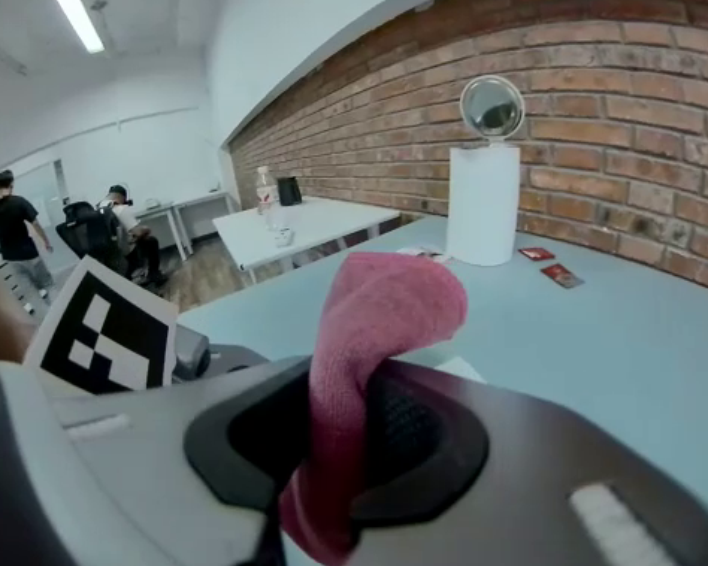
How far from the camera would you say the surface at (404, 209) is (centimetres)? 80 centimeters
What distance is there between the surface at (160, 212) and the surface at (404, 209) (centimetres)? 320 centimeters
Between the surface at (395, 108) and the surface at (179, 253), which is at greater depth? The surface at (179, 253)
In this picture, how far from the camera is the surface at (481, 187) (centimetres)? 34 centimeters
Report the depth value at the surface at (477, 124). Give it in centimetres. 37 centimeters
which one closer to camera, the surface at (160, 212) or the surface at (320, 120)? The surface at (320, 120)
